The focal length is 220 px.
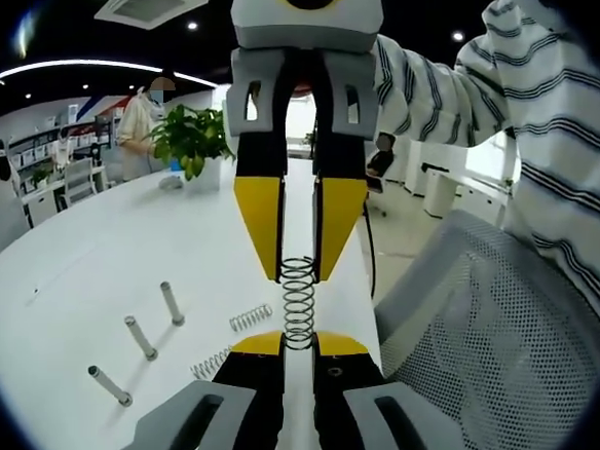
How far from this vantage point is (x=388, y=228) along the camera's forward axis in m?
2.58

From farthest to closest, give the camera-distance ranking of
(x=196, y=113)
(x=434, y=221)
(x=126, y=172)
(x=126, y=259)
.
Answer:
(x=434, y=221)
(x=126, y=172)
(x=196, y=113)
(x=126, y=259)

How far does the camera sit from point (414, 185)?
13.511 feet

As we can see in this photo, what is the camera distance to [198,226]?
47.2cm

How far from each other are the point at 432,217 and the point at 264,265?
377.5cm

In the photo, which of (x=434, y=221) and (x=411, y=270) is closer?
(x=411, y=270)

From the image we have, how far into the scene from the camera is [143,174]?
3.969ft

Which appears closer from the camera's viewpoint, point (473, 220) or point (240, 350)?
point (240, 350)

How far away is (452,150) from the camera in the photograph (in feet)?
11.59

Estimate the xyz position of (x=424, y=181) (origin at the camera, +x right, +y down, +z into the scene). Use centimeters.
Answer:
(265.0, -95.1, 401.0)

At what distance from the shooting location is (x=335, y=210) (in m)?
0.09

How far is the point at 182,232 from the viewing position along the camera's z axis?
43.8 centimetres

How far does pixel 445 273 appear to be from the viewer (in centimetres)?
20.0

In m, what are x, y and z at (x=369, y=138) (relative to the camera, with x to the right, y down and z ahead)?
(0.034, -0.043, 0.096)

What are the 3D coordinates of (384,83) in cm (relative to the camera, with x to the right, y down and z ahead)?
(7.7, -13.1, 15.8)

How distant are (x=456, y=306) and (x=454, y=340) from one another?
0.04 metres

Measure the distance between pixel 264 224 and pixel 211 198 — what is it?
65.2 cm

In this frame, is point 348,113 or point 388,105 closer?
point 348,113

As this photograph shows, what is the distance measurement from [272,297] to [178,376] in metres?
0.16

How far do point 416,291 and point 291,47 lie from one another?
0.877ft

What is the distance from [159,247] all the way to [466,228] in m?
0.50

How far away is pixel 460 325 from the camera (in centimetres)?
15.5

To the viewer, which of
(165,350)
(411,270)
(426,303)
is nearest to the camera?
(165,350)
